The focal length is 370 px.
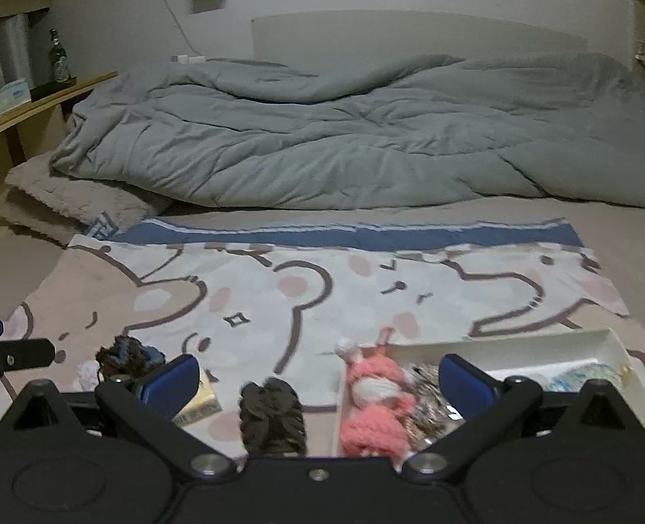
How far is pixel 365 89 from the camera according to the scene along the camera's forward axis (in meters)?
0.946

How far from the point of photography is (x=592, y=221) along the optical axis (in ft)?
1.980

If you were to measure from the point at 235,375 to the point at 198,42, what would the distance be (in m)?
1.150

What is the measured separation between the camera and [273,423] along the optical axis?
0.310 m

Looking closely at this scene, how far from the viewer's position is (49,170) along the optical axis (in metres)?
0.674

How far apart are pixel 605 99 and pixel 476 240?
722 mm

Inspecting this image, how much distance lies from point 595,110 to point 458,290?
2.509 ft

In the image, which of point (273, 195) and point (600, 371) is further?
point (273, 195)

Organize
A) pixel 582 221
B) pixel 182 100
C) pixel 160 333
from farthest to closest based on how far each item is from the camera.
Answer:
pixel 182 100, pixel 582 221, pixel 160 333

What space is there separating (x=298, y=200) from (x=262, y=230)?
116mm

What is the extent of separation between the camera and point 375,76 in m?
0.935

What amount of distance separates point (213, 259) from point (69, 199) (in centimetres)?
41.3

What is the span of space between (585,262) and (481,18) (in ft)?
2.928

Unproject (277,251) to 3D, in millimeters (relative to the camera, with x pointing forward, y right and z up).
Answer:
(577, -70, 16)

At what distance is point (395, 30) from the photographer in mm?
977

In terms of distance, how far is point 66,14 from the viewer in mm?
955

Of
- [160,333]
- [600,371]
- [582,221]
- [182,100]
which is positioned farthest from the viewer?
[182,100]

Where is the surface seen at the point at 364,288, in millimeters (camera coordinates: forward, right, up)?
(506, 58, -37)

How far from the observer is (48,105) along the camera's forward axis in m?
0.818

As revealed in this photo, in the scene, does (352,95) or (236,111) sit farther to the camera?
(352,95)

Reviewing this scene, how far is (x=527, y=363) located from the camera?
1.177 ft

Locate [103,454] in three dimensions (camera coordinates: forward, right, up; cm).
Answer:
(5.0, -3.8, -3.4)

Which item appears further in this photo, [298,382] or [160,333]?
[160,333]
